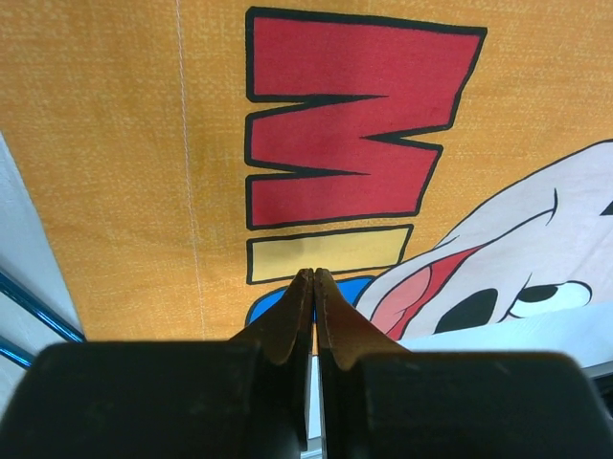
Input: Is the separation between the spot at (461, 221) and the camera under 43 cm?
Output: yep
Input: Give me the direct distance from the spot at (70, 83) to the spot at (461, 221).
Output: About 15.8 cm, straight-line.
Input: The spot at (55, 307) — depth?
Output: I'd estimate 14.4 cm.
